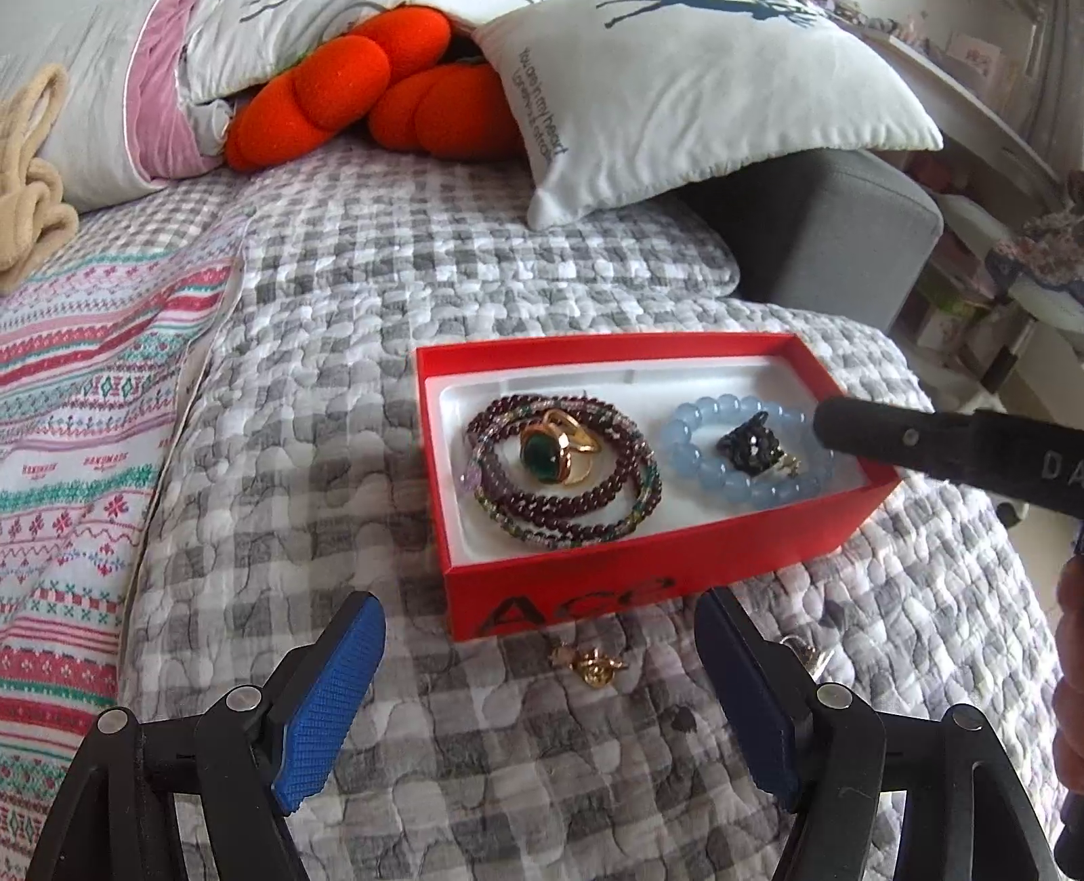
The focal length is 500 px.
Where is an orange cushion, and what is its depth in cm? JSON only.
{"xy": [340, 80], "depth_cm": 42.8}
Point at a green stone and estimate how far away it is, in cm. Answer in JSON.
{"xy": [540, 454], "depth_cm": 16.6}
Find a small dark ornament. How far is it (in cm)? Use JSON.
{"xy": [754, 451], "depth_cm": 17.7}
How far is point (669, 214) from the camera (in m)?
0.470
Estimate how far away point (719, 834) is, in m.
0.126
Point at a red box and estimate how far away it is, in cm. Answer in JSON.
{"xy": [543, 588], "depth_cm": 14.5}
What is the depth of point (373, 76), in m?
0.453
